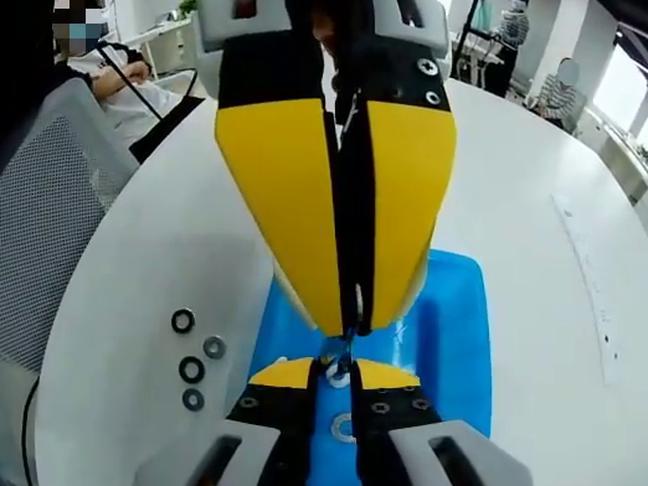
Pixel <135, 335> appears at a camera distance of 151 millimeters.
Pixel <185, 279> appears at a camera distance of 183 millimeters.
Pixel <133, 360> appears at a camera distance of 140 millimeters.
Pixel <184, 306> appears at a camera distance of 170 millimeters.
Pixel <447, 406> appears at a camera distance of 126 millimeters.
